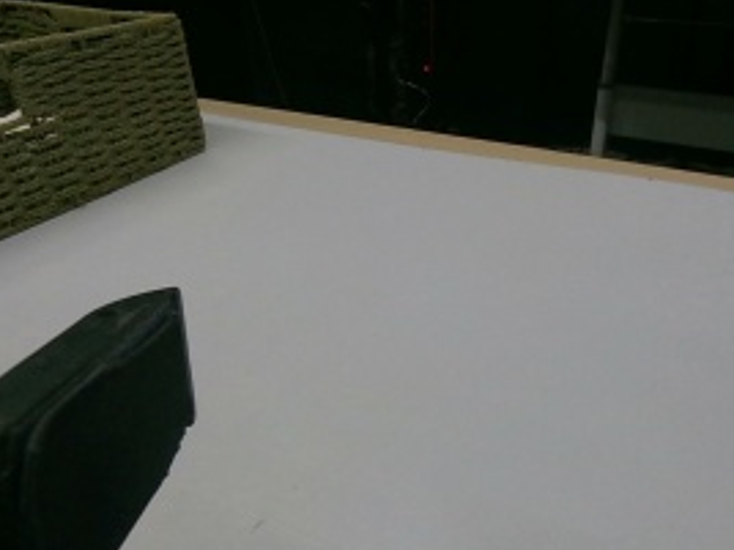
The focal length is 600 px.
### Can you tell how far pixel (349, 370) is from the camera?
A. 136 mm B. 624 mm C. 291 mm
C. 291 mm

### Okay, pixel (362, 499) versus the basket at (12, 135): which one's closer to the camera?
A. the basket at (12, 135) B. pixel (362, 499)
B. pixel (362, 499)

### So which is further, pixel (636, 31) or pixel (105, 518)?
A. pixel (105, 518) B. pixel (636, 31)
B. pixel (636, 31)

